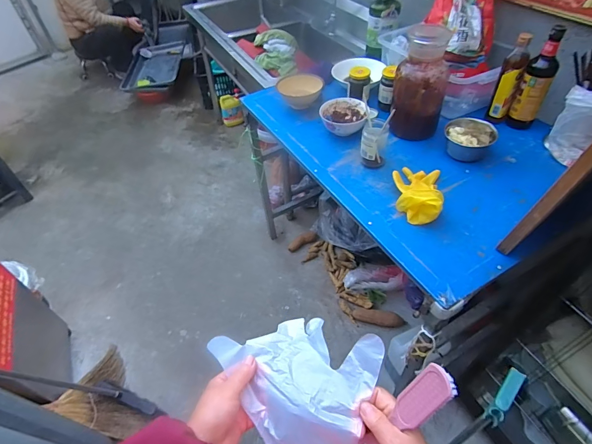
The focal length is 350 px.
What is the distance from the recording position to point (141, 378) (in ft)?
4.429

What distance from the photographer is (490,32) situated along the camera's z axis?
1040 mm

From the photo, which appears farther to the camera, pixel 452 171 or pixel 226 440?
pixel 452 171

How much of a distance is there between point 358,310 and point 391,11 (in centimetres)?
113.0

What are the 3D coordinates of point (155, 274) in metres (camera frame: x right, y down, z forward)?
(-0.659, 0.248, 1.652)

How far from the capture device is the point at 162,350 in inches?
56.27

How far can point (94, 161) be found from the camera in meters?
2.261

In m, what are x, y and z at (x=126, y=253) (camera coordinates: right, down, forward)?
(-0.834, 0.153, 1.741)

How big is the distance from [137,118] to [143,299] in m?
1.529

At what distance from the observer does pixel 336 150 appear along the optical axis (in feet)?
3.360

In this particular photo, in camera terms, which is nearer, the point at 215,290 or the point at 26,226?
the point at 215,290

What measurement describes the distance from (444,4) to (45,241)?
1.972 meters

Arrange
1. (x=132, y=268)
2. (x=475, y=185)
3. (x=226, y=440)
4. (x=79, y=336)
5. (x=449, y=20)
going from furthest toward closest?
(x=132, y=268) > (x=79, y=336) > (x=449, y=20) > (x=475, y=185) > (x=226, y=440)

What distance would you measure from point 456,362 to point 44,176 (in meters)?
2.376

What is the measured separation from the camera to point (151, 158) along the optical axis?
87.83 inches

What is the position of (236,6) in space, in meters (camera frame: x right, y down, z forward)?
(-0.352, -1.279, 2.092)

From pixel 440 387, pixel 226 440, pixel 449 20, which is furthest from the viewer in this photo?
pixel 449 20

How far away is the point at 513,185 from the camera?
88.5cm

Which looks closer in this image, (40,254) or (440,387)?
(440,387)

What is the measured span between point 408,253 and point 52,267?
1652 millimetres

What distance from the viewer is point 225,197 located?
199.0 centimetres

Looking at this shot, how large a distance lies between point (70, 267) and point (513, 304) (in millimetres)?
1819

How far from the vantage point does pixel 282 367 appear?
44.2cm
